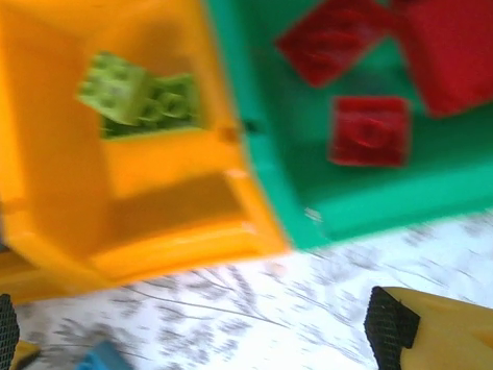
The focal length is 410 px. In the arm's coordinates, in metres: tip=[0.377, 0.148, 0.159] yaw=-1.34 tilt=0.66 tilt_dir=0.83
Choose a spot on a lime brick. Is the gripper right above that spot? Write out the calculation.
Lime brick: pixel (137, 92)
Where the gripper would land: (279, 247)
Gap right in the image ~ -0.073 m
Gap up in the image ~ 0.081 m
Image right, in the arm's axes = (cos(yaw), sin(yaw)) = (cos(-1.34), sin(-1.34)) = (0.229, -0.973)
Image up, in the arm's axes = (-sin(yaw), cos(yaw)) = (0.973, 0.229)
Move = gap right * image right + gap up * image up = -0.073 * (0.229, -0.973) + 0.081 * (0.973, 0.229) = (0.062, 0.090) m
New position = tip + move = (0.377, 0.148) + (0.062, 0.090) = (0.439, 0.238) m
Distance to move = sqrt(0.062**2 + 0.090**2) = 0.109 m
Lined up (within 0.02 m)? 0.109 >= 0.02, so no
